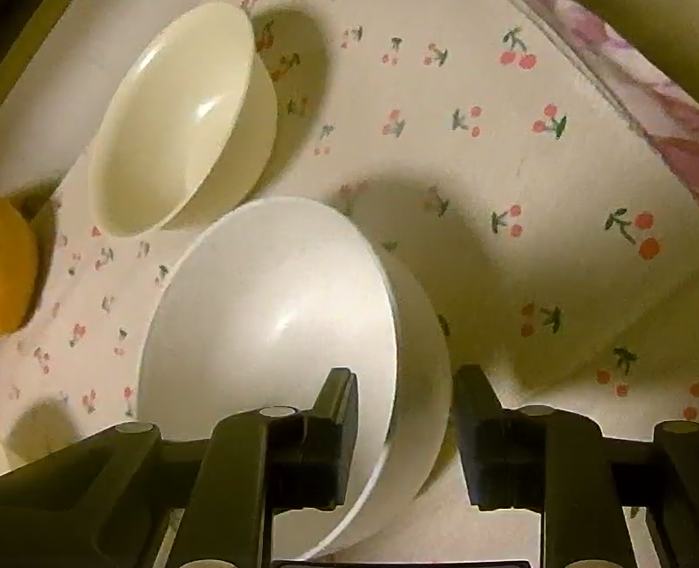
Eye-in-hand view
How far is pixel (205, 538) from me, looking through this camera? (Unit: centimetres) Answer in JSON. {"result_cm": 6.7}
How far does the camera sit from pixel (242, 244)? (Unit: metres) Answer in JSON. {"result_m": 0.193}
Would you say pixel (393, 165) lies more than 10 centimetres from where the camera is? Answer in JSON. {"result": true}
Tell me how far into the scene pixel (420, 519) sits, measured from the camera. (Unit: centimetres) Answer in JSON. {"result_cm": 19.0}
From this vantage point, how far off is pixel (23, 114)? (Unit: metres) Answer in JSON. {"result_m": 0.403}
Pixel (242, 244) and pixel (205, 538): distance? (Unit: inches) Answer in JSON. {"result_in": 5.2}
